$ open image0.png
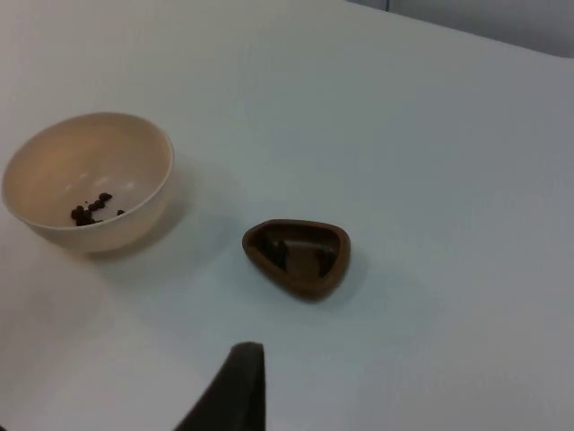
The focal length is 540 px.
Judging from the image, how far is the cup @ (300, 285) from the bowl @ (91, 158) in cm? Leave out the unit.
25.0
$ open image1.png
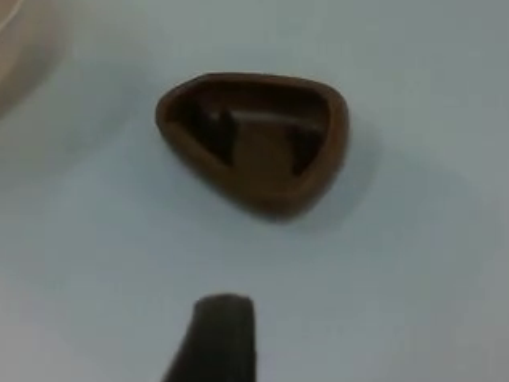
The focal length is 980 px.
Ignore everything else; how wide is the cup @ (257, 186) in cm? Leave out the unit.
8.9
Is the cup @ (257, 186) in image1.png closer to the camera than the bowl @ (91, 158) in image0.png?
Yes.
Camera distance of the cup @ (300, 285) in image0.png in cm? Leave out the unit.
43.9
